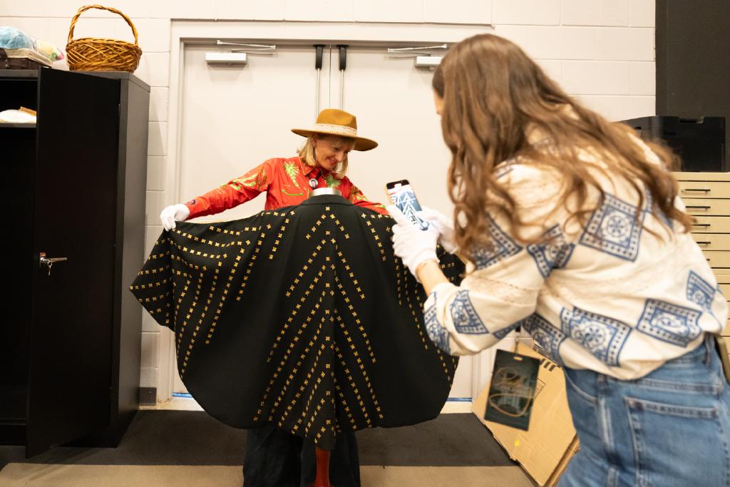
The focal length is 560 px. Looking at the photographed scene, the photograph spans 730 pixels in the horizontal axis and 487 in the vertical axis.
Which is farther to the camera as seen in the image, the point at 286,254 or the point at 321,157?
the point at 321,157

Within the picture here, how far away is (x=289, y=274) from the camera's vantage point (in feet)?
5.56

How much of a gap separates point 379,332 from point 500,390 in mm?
730

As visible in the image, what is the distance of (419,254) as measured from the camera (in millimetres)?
1062

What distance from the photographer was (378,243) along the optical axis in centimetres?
171

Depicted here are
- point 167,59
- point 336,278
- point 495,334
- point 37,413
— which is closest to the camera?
point 495,334

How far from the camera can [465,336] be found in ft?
2.78

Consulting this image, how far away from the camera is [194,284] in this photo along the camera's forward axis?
5.74 ft

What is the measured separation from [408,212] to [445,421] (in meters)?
1.85

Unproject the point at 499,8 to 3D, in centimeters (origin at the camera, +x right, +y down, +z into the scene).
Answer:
(68, -119, 285)

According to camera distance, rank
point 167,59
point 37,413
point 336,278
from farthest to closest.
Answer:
point 167,59, point 37,413, point 336,278

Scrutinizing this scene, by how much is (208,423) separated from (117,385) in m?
0.48

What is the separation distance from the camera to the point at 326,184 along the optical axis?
2.29 metres

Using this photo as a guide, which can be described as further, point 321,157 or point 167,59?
point 167,59

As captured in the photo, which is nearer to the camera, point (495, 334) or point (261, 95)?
point (495, 334)

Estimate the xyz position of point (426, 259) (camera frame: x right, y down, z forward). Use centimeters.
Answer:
(11, 3, 104)

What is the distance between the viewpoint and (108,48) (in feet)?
7.97

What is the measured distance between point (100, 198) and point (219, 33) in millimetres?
1060

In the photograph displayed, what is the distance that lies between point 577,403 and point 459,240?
0.31 m

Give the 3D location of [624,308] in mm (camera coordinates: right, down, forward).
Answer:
(356, 89, 773)

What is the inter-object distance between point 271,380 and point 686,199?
5.63 feet

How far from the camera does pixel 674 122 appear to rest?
2.27 meters

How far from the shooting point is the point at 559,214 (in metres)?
0.76
